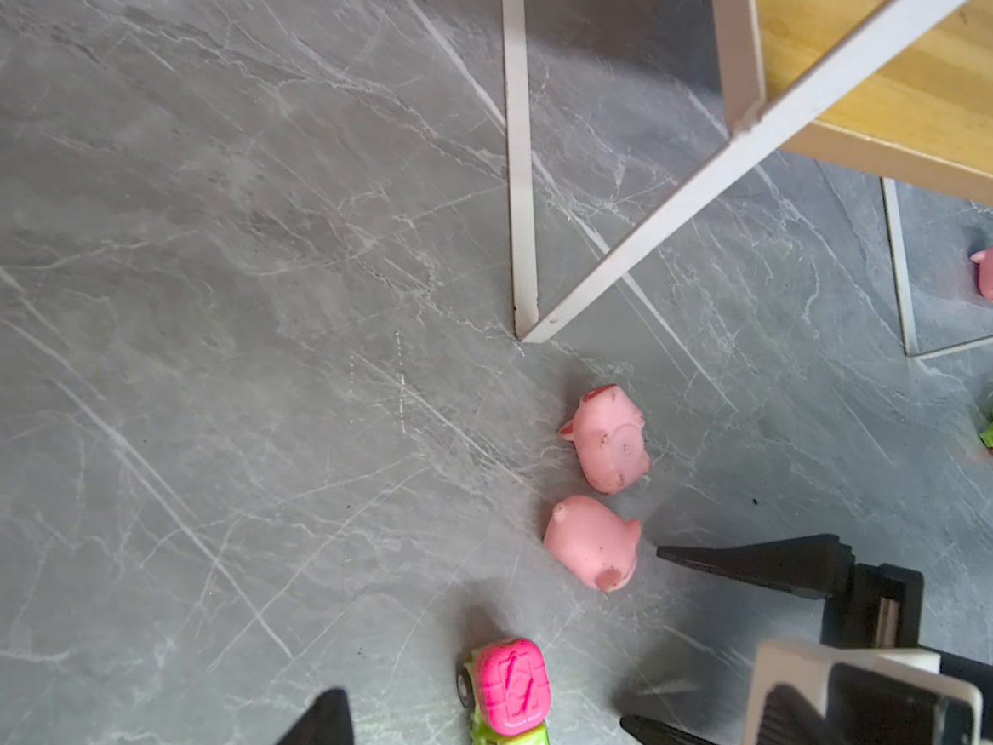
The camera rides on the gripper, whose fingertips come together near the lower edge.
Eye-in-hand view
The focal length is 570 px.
### Please say distance from gripper finger tip until the pink pig at <590, 540>. Answer in cm.
14.8 cm, roughly.

